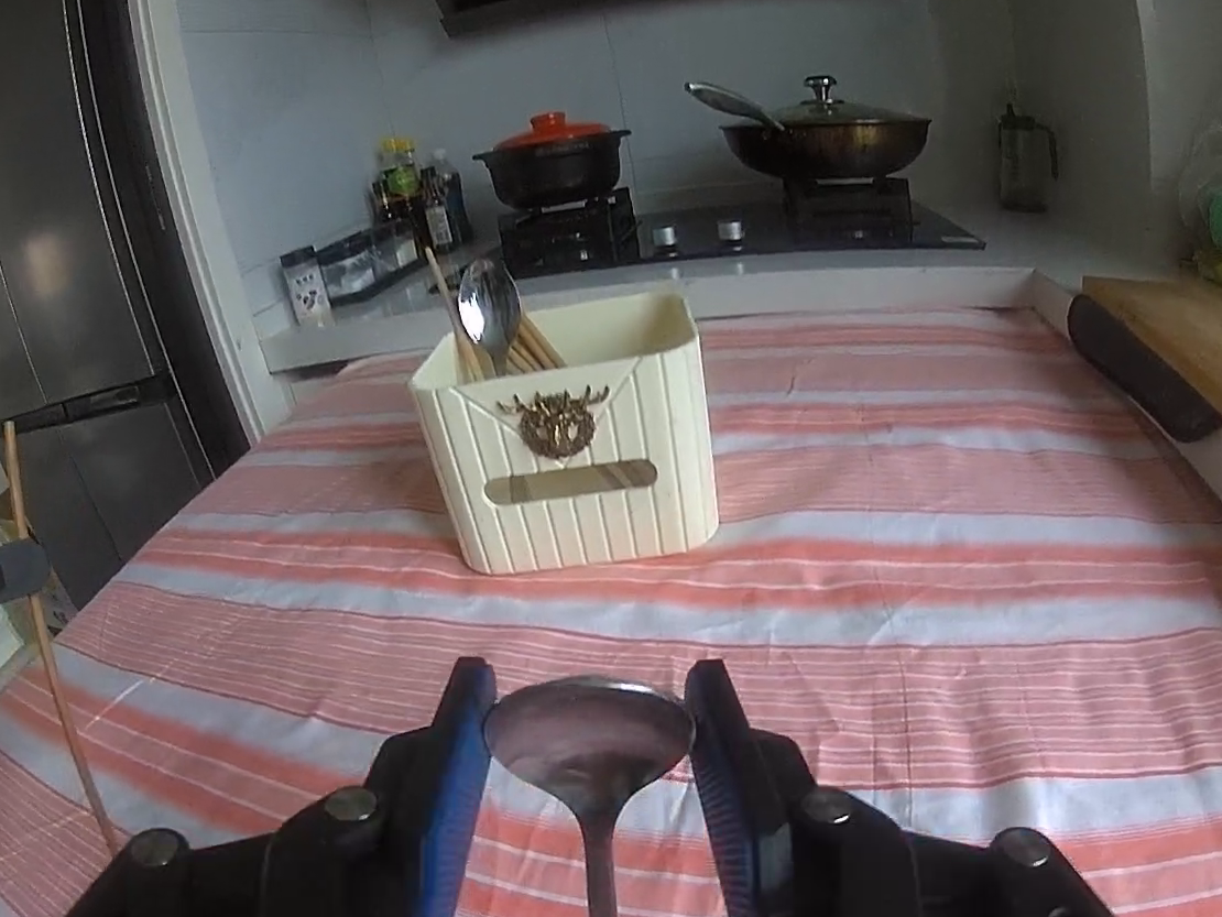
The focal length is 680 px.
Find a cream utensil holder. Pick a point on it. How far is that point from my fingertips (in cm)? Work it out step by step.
Where the fingertips would meet: at (592, 682), depth ≈ 12.9 cm
Cream utensil holder: at (589, 462), depth ≈ 36.6 cm
Ahead = object depth − fingertip depth = 36.6 − 12.9 = 23.7 cm
Right of the fingertips ≈ 0.0 cm
Down from the fingertips ≈ -5.4 cm
Straight-line distance = √(ahead² + right² + down²) = √(23.7² + 0.0² + (-5.4)²) = 24.3 cm
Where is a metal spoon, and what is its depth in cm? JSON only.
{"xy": [589, 741], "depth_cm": 11.6}
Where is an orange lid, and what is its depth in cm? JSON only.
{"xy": [546, 124], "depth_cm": 92.8}
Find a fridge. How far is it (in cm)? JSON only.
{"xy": [57, 333], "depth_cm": 92.1}
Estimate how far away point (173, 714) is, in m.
0.34
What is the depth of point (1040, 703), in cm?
24.3
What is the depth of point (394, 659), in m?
0.36
